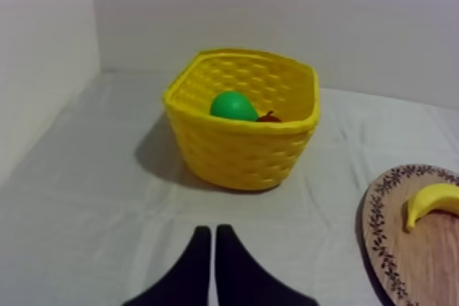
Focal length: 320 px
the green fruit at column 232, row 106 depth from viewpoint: 427 mm.
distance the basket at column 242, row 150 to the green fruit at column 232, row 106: 107 mm.
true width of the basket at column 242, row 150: 170 mm.
